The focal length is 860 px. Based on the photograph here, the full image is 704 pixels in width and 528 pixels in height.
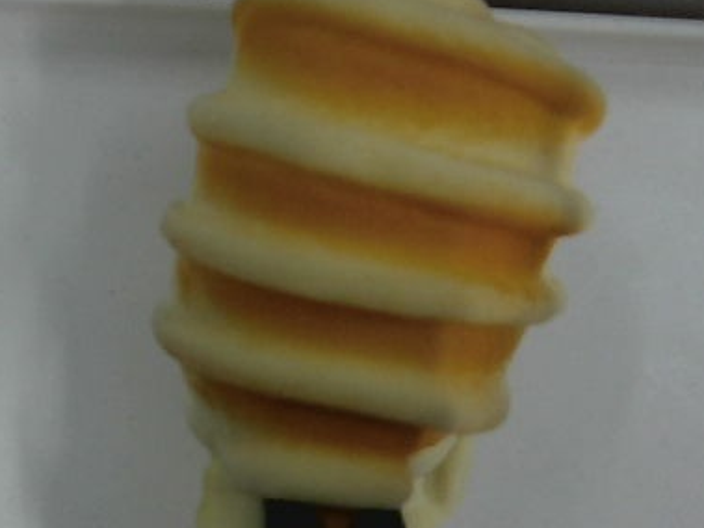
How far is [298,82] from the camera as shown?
0.12 meters

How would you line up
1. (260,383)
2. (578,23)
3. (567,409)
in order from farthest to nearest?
(567,409) > (578,23) > (260,383)

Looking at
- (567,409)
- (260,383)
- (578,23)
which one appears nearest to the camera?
(260,383)

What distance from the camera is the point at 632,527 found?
21.8 cm

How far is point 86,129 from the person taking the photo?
6.67 inches

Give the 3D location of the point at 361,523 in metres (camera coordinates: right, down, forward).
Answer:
(0.001, 0.039, 0.135)

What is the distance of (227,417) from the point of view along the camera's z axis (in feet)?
0.42

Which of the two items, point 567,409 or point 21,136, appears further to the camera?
point 567,409

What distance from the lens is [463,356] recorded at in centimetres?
12.7

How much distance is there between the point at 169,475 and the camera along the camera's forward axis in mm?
196

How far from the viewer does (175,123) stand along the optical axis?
0.17 metres

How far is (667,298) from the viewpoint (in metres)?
0.20

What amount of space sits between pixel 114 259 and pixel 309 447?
0.07m

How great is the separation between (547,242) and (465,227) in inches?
0.62

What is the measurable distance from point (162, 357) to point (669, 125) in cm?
11.8

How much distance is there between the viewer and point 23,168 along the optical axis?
0.17m

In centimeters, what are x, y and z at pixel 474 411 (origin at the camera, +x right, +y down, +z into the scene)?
(1.7, 2.1, 12.9)

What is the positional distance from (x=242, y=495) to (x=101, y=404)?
0.222 ft

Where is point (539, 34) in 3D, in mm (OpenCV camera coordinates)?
(36, -45, 170)

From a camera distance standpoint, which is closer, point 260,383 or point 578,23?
point 260,383

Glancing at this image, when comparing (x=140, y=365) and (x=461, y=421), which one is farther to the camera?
(x=140, y=365)

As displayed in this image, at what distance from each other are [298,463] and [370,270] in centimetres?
3.1
